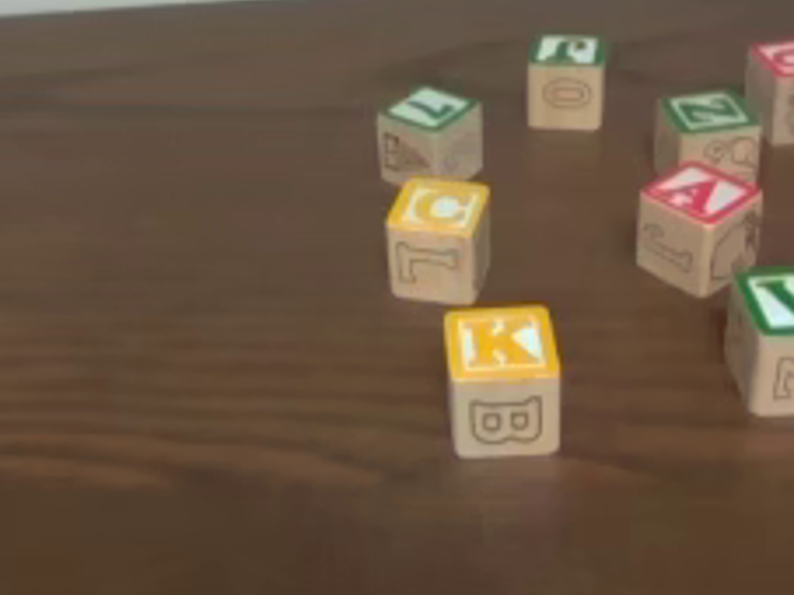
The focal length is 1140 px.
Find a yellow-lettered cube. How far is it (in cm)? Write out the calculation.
Pixel: (501, 358)
Endpoints: (500, 310), (509, 454)
Size in pixels = sqrt((509 - 500)^2 + (454 - 310)^2) = 144 px
Real size ≈ 4.0 cm
Distance = focal length * real size / size in pixels = 1140 * 4.0 / 144 = 31.7 cm
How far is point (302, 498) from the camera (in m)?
0.318
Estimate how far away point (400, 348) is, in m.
0.369
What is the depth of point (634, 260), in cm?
39.3
